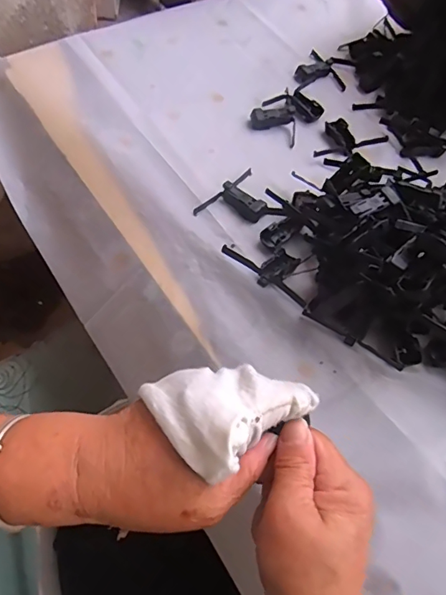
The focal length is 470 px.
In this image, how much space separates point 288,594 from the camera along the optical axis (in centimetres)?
22.7

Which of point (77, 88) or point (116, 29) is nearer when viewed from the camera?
point (77, 88)

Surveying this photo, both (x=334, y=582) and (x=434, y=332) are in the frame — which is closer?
(x=334, y=582)

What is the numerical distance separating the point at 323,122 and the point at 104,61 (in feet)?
0.893

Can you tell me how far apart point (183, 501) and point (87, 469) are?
50mm

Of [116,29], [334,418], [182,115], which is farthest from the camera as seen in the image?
[116,29]

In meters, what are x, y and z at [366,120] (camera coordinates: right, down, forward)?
(0.167, -0.206, 0.548)

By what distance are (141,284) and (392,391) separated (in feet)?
0.727

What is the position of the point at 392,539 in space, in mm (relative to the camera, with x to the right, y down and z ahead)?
(109, 155, 303)

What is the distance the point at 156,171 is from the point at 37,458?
305 millimetres

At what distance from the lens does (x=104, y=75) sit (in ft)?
1.792

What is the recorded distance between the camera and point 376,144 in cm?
50.8

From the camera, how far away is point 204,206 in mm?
443

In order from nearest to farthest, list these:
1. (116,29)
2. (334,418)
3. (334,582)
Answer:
(334,582)
(334,418)
(116,29)

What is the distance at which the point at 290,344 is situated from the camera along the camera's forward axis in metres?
0.372

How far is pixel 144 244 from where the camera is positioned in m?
0.416

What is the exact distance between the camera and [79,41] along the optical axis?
1.905 ft

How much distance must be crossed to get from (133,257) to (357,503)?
0.269 m

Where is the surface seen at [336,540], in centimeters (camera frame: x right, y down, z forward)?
(5.6, 12.0, 23.2)

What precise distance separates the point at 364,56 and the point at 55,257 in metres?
0.459

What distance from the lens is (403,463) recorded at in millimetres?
328

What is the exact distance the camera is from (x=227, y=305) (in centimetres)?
38.2

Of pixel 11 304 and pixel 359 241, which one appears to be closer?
pixel 359 241
